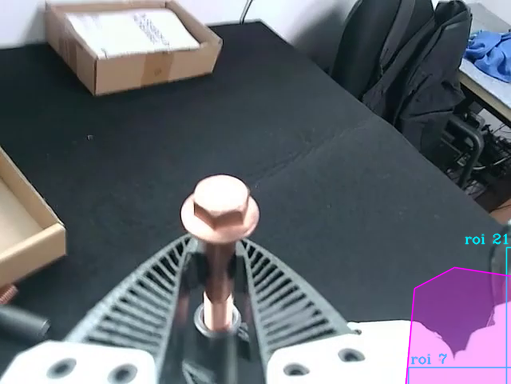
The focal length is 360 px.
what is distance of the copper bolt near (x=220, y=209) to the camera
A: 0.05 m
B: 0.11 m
B

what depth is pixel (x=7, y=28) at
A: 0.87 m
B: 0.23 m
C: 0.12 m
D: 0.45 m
D

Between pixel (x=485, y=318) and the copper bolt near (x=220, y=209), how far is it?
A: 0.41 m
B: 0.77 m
A

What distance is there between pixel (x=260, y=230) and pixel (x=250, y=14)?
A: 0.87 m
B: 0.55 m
B

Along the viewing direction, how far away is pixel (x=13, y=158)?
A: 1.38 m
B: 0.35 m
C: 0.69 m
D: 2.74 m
B

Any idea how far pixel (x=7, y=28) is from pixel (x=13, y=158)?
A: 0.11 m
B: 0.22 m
B

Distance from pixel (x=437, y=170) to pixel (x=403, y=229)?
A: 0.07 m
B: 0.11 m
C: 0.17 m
C

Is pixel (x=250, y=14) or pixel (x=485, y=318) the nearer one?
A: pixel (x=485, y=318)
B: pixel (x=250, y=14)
A

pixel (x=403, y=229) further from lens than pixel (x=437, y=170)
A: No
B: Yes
A

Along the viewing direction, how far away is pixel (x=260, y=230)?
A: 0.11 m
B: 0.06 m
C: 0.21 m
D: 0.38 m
D

